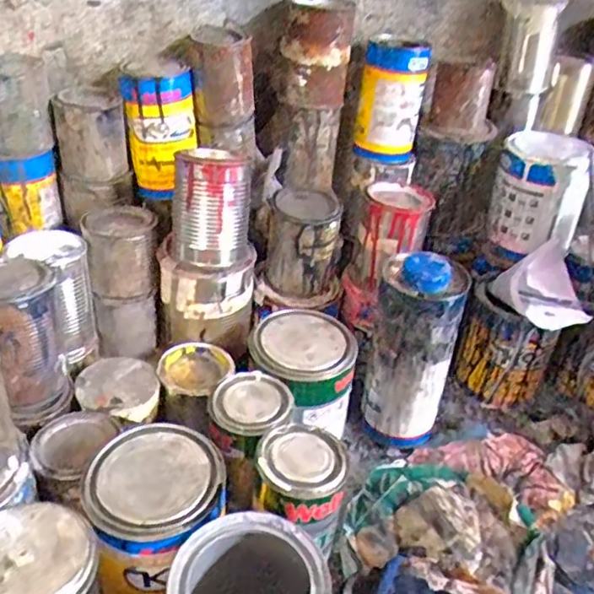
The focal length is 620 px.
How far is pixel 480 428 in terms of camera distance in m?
0.682

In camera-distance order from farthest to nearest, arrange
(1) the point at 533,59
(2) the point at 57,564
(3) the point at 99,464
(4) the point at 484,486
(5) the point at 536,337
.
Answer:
(1) the point at 533,59
(5) the point at 536,337
(4) the point at 484,486
(3) the point at 99,464
(2) the point at 57,564

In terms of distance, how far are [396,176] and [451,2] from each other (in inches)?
8.52

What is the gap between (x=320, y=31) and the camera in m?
0.631

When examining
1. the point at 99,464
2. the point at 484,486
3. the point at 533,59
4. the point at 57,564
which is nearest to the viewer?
the point at 57,564

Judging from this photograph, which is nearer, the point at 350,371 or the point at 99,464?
the point at 99,464

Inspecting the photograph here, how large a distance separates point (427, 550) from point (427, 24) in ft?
1.938

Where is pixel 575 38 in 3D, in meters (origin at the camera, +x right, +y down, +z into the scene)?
(0.345, -0.320, 0.764)

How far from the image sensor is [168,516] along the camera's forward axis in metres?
0.439

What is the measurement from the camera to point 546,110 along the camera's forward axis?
792 millimetres

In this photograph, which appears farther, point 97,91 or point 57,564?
point 97,91

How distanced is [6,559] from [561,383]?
61.9cm

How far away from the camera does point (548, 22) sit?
2.320ft

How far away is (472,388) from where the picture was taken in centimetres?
74.2

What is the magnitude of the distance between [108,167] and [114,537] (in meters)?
0.365

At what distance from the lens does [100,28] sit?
0.629 metres

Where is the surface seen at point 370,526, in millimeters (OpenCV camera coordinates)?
(69, 214, 574)

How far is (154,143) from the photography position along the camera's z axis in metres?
0.634

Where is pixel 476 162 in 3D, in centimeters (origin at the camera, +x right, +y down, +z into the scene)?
(21.6, -16.2, 74.2)

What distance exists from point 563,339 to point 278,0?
1.636 ft

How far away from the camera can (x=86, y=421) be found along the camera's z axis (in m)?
0.546

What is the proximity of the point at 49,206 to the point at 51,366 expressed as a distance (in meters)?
0.191

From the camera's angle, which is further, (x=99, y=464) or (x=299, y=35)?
(x=299, y=35)
